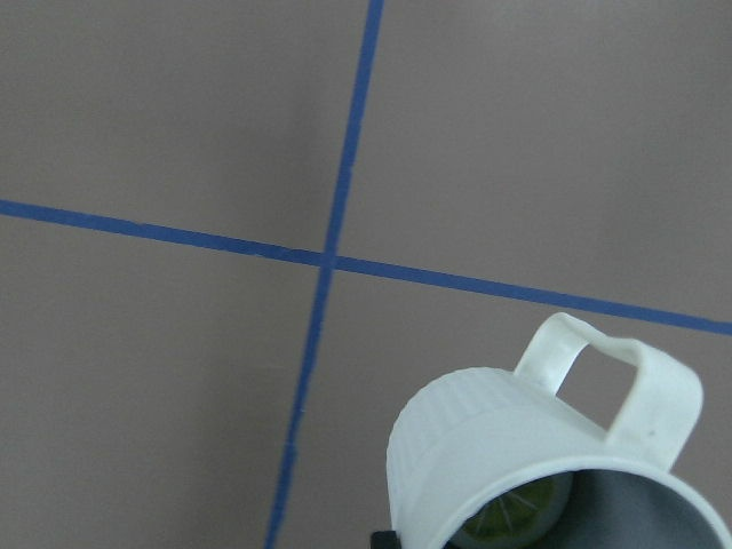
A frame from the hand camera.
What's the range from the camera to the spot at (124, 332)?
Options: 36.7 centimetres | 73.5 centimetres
36.7 centimetres
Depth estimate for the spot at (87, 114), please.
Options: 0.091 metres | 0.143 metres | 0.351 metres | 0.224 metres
0.351 metres
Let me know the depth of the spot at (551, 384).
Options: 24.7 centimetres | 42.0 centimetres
24.7 centimetres
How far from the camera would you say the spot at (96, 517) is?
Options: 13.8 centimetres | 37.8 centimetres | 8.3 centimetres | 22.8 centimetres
37.8 centimetres
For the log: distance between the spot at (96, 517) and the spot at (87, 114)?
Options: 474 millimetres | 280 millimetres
280 millimetres
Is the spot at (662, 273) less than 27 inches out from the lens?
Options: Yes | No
Yes
